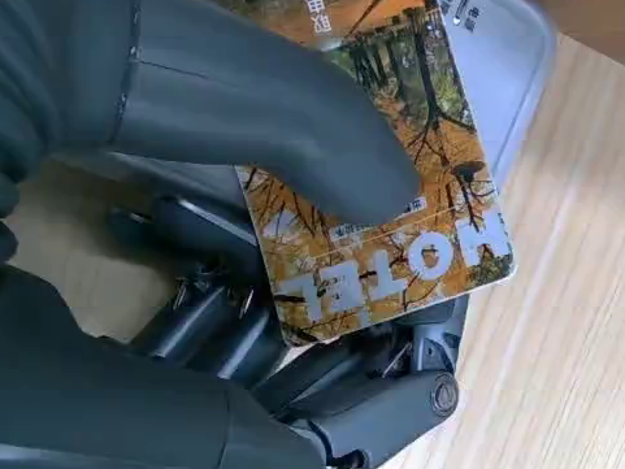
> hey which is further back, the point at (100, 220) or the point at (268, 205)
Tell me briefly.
The point at (100, 220) is the more distant one.
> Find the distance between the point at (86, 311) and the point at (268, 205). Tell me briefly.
Roughly 7.3 centimetres in a straight line.
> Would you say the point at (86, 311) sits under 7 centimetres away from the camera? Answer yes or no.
No.
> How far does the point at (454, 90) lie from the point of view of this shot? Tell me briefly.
About 12.4 centimetres.
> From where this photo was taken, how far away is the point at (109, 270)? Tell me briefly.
Maybe 17.0 centimetres.
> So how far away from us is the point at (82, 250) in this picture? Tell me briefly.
The camera is 16.7 centimetres from the point at (82, 250).
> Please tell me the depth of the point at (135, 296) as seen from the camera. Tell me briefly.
The depth is 17.3 centimetres.
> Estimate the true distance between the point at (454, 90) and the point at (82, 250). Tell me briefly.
11.0 centimetres or so.
